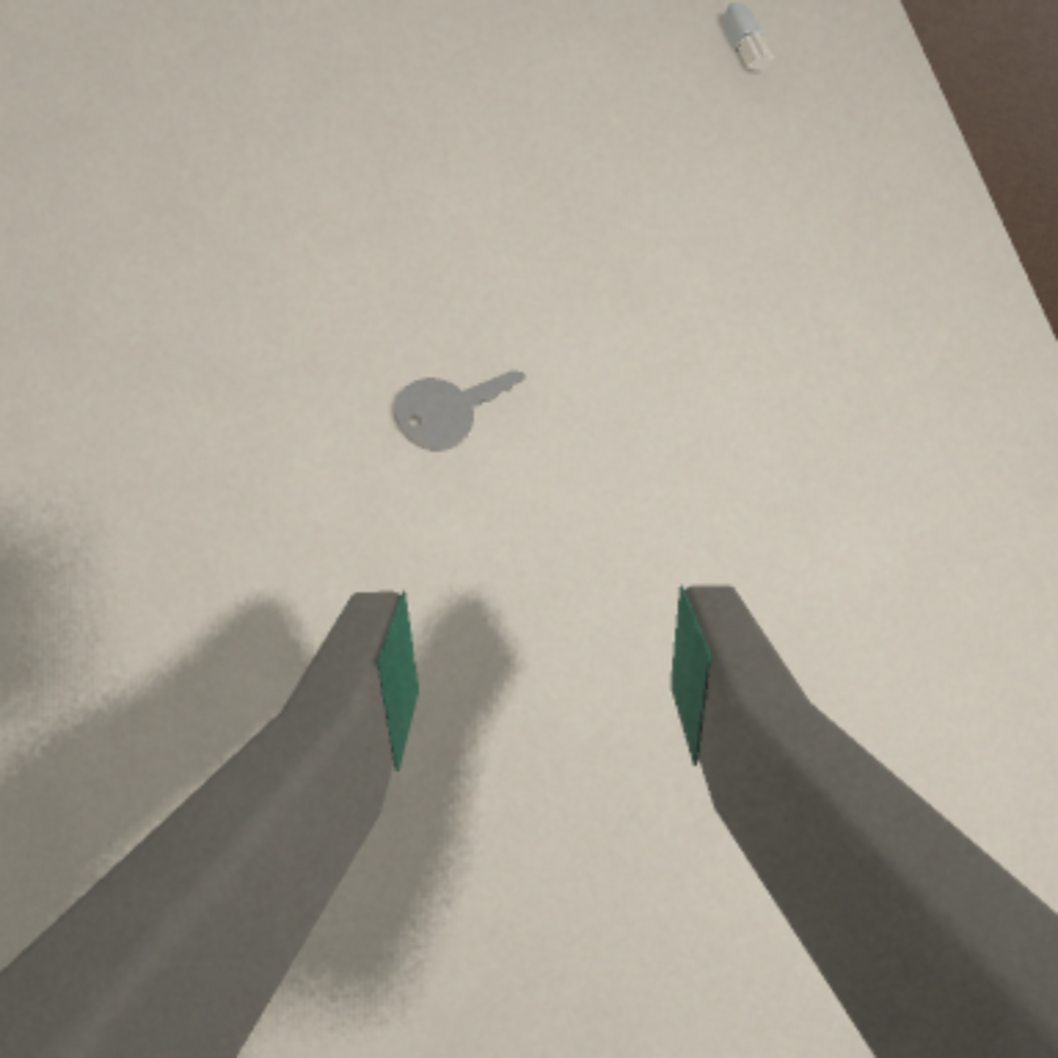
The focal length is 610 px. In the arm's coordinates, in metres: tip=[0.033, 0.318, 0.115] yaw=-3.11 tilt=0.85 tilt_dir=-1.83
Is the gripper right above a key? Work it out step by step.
Key: at (444, 409)
Spot straight below the gripper: (473, 678)
Offset right in the picture ≈ -0.011 m
Offset up in the picture ≈ 0.085 m
Picture right, in the arm's axes = (cos(yaw), sin(yaw)) = (cos(-3.11), sin(-3.11)) = (-1.000, -0.032)
Picture up, in the arm's axes = (-sin(yaw), cos(yaw)) = (0.032, -1.000)
Move = offset right × picture right + offset up × picture up = -0.011 × (-1.000, -0.032) + 0.085 × (0.032, -1.000) = (0.014, -0.085) m
Goal = tip + move = (0.033, 0.318) + (0.014, -0.085) = (0.047, 0.233) m
Distance to move = √(0.014² + (-0.085)²) = 0.086 m
Lined up (within 0.02 m)? 0.086 ≥ 0.02, so no
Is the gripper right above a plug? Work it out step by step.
Plug: at (748, 37)
Spot straight below the gripper: (473, 678)
Offset right in the picture ≈ 0.137 m
Offset up in the picture ≈ 0.326 m
Picture right, in the arm's axes = (cos(yaw), sin(yaw)) = (cos(-3.11), sin(-3.11)) = (-1.000, -0.032)
Picture up, in the arm's axes = (-sin(yaw), cos(yaw)) = (0.032, -1.000)
Move = offset right × picture right + offset up × picture up = 0.137 × (-1.000, -0.032) + 0.326 × (0.032, -1.000) = (-0.127, -0.330) m
Goal = tip + move = (0.033, 0.318) + (-0.127, -0.330) = (-0.094, -0.012) m
Distance to move = √((-0.127)² + (-0.330)²) = 0.354 m
Lined up (within 0.02 m)? 0.354 ≥ 0.02, so no
